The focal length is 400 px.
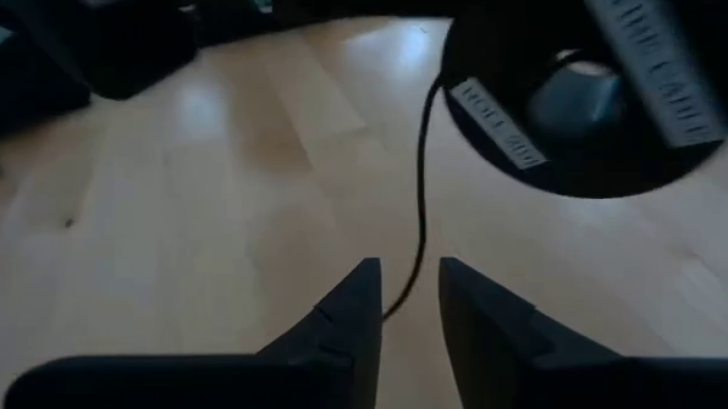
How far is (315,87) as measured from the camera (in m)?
0.31

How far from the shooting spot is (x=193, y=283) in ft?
0.58

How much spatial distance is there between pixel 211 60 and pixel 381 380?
1.128 ft

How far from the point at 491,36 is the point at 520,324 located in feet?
0.22

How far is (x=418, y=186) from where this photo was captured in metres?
0.21

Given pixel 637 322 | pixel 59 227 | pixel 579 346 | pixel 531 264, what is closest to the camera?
pixel 579 346

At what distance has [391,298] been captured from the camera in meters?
0.16

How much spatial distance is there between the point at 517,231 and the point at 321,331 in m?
0.14

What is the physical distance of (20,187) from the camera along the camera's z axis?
0.25m

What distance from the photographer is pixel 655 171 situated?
9.1 cm

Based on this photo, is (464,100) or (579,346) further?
(464,100)

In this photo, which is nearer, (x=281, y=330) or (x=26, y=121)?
(x=281, y=330)

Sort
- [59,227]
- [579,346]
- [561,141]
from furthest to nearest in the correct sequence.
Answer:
1. [59,227]
2. [561,141]
3. [579,346]

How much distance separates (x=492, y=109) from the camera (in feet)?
0.35

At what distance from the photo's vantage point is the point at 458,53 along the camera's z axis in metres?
0.10

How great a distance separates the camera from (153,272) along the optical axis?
0.603 feet

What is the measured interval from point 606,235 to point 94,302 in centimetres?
22.5

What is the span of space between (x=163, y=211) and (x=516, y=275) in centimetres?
18.1

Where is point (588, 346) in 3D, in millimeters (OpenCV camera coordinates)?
(34, 22, 60)

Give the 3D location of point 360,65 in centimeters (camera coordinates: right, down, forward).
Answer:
(-0.2, -11.6, 33.2)

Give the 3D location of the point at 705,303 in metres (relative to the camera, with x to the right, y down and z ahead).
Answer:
(0.125, 0.036, 0.142)

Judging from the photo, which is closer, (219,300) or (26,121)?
(219,300)
